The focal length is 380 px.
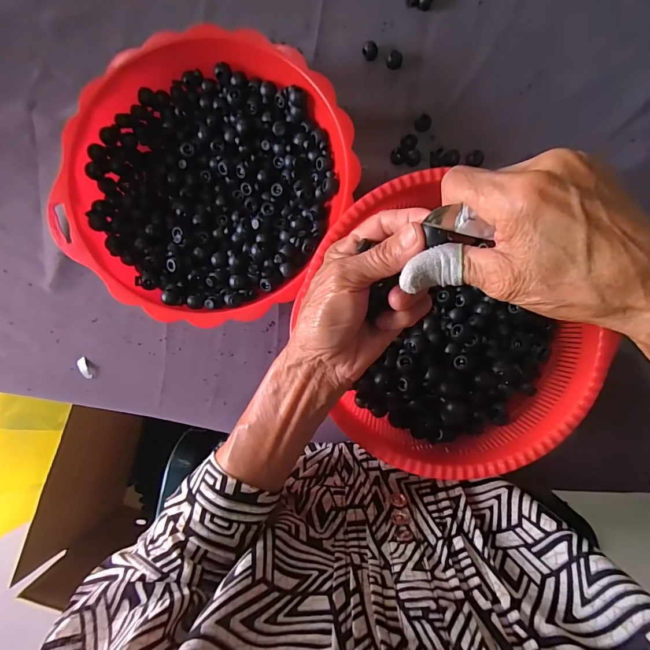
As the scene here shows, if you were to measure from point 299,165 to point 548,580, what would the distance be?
0.372 metres

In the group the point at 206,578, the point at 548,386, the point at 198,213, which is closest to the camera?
the point at 206,578

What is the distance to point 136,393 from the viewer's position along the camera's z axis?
386mm

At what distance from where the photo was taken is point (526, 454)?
28.8cm

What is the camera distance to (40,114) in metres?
0.395

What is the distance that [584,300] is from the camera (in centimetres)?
16.6

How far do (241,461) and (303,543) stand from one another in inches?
3.40

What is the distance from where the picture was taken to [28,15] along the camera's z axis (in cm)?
39.2

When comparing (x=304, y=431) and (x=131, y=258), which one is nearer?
(x=304, y=431)

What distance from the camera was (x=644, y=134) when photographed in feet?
1.238

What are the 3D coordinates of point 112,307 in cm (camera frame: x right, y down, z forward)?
(-21.7, -1.7, 38.5)

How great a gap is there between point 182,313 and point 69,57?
322 mm

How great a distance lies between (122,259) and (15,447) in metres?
0.535

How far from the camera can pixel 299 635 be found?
0.689 ft

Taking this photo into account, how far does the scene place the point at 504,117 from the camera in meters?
0.384

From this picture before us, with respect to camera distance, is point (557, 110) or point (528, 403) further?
point (557, 110)

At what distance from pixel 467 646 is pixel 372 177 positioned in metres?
0.369

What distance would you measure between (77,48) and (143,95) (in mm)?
144

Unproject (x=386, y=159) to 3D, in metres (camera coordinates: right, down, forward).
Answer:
(0.062, -0.168, 0.383)

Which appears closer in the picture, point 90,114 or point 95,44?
point 90,114

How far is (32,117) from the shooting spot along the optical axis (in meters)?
0.391

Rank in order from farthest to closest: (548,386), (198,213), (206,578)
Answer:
(198,213) > (548,386) > (206,578)

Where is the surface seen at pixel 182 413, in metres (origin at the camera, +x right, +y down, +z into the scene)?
(-0.145, 0.090, 0.385)
